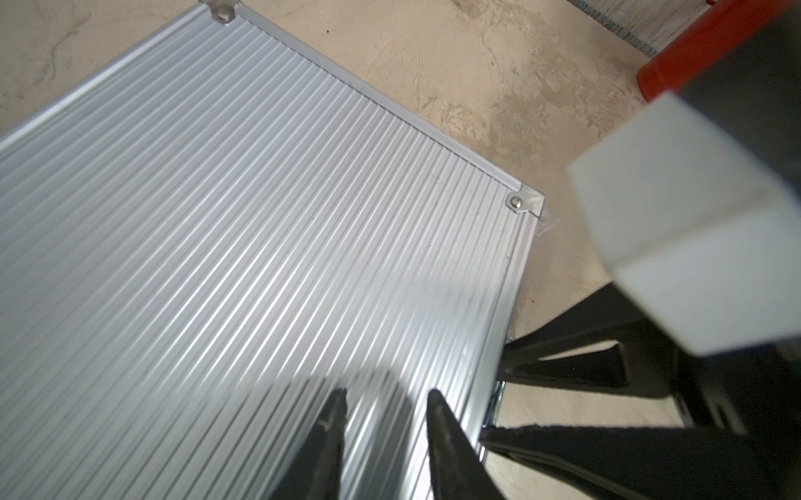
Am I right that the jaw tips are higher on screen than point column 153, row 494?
yes
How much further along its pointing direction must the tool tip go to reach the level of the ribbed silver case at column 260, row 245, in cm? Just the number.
3.6
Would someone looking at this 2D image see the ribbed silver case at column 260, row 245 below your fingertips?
no
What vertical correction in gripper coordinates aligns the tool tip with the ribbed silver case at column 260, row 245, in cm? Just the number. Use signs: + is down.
-3.8
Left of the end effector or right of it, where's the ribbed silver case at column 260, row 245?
left
